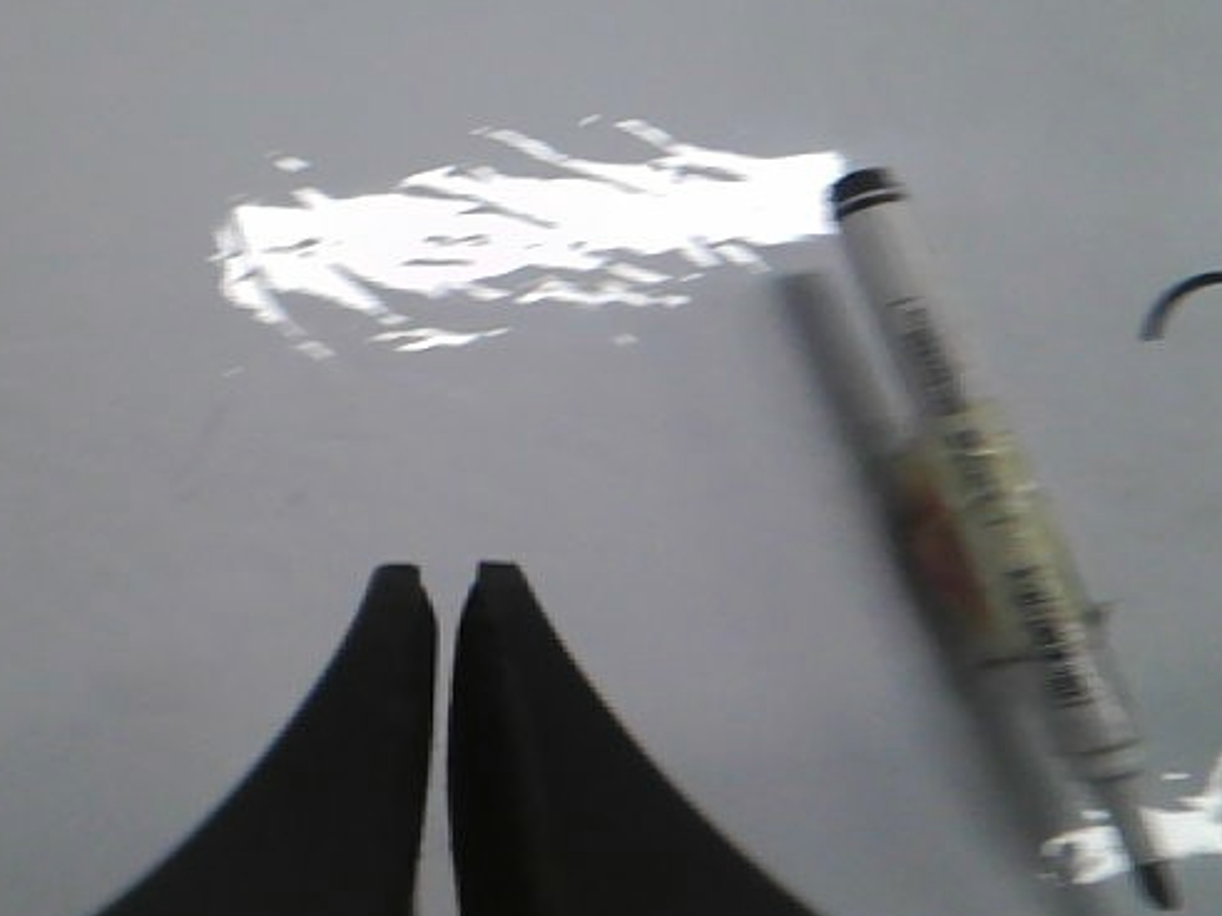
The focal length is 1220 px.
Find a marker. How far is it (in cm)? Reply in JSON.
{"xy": [1021, 608], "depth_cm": 21.0}
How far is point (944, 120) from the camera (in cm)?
28.0
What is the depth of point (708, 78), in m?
0.275
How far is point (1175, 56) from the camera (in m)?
0.300
